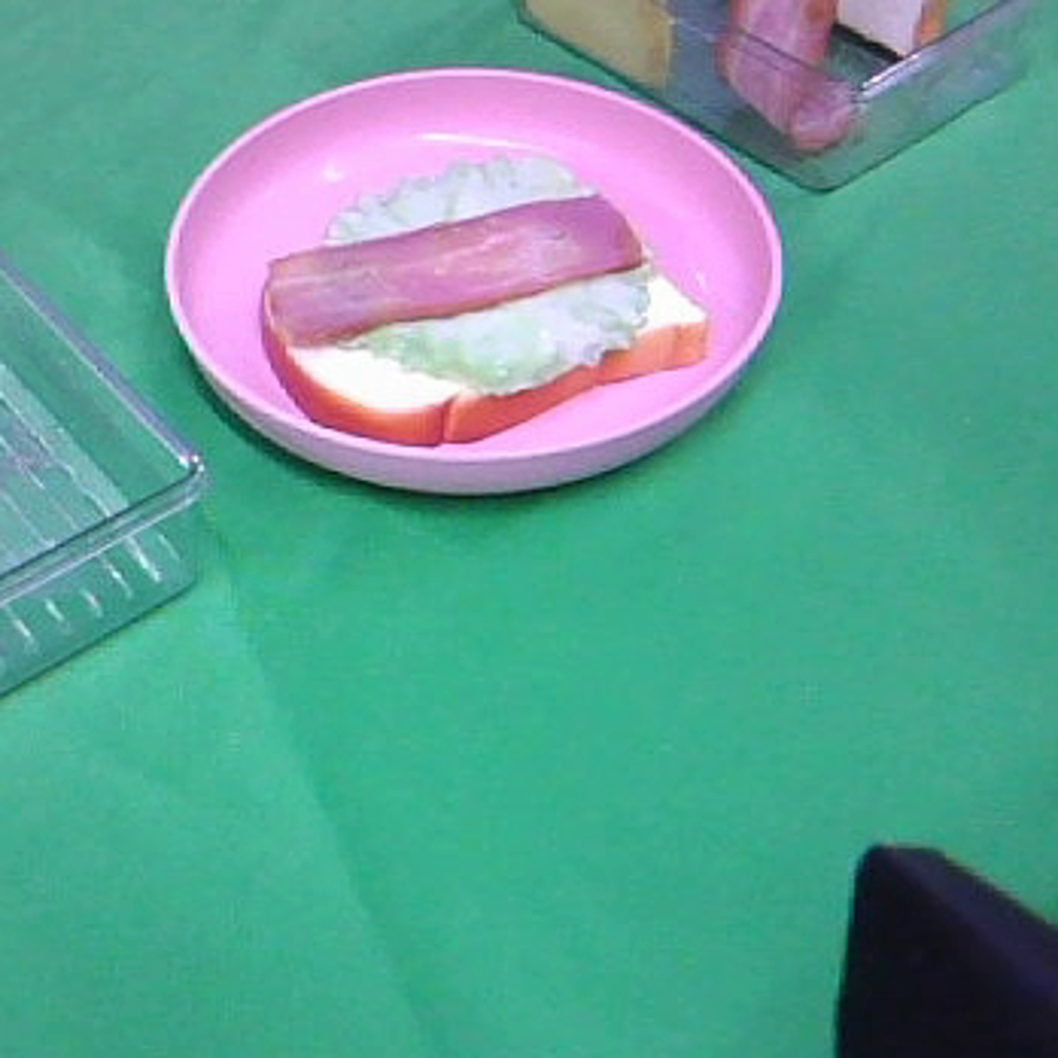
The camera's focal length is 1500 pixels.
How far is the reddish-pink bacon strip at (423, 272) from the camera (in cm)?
51.8
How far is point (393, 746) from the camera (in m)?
0.424
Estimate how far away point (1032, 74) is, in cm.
62.5
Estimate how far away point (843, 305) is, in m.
0.539
